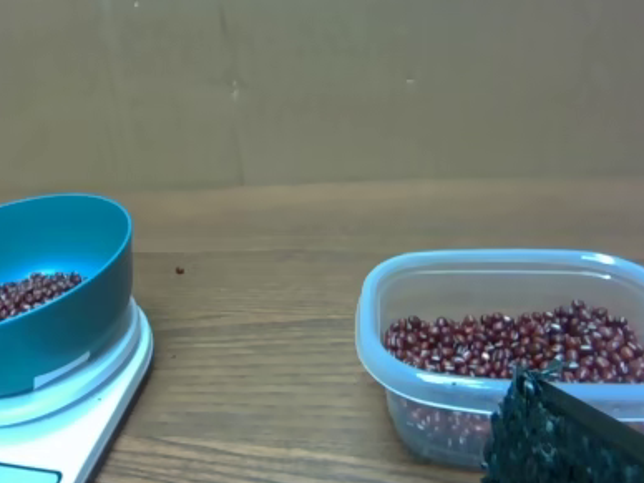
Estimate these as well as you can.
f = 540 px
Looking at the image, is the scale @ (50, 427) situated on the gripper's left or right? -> left
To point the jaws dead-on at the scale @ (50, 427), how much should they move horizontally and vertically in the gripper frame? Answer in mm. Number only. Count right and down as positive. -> (-112, 176)
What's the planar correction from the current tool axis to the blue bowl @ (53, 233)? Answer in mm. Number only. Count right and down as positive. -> (-149, 124)
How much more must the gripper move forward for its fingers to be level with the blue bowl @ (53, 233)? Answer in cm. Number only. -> 29.9
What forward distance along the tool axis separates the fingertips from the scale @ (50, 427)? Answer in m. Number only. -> 0.155
